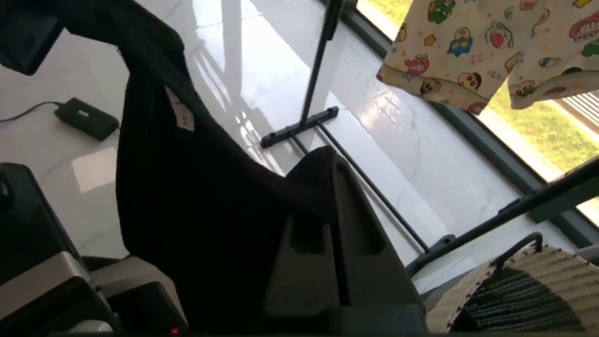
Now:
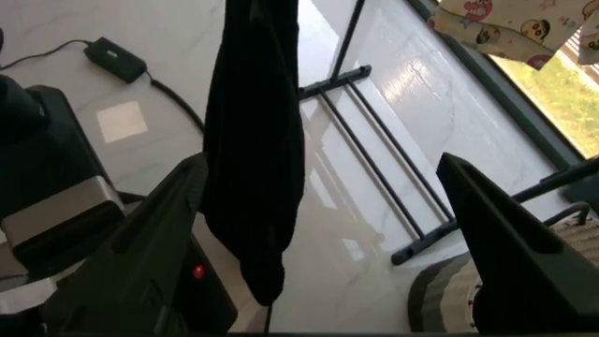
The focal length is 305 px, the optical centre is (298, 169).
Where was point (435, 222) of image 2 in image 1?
[413, 254]
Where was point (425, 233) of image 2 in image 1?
[403, 267]
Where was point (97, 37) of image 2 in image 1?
[68, 98]
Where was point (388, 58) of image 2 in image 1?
[354, 98]
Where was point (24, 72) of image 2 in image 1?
out of view
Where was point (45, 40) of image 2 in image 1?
[16, 103]
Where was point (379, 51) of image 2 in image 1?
[346, 92]
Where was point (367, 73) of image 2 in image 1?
[335, 114]
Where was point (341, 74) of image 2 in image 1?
[310, 116]
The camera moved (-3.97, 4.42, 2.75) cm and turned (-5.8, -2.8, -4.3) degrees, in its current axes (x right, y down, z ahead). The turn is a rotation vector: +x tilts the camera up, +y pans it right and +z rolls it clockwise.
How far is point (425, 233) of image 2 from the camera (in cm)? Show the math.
In image 1: (403, 267)
Lens distortion: small
Without the rotation = (403, 267) rotated by (5.8, 2.8, 4.3) degrees = (410, 243)
Parallax in x = 410 - 425 = -15 px
Pixels from centre = 410 - 298 = 112 px
Depth = (focal length * move right - pixels from centre * move ahead) / parallax = (305 * (-3.97) - 112 * 2.75) / (-15) = (-1210.85 - 308) / (-15) = -1518.85 / (-15) = 101.3 cm
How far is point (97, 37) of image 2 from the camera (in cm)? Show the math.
In image 1: (68, 98)
Lens distortion: small
Without the rotation = (68, 98) rotated by (5.8, 2.8, 4.3) degrees = (91, 51)
Parallax in y = 51 - 37 = 14 px
Pixels from centre = 51 - 169 = -118 px
Depth = (focal length * move down - pixels from centre * move ahead) / parallax = (305 * 4.42 - (-118) * 2.75) / 14 = (1348.1 - (-324.5)) / 14 = 1672.6 / 14 = 119.5 cm
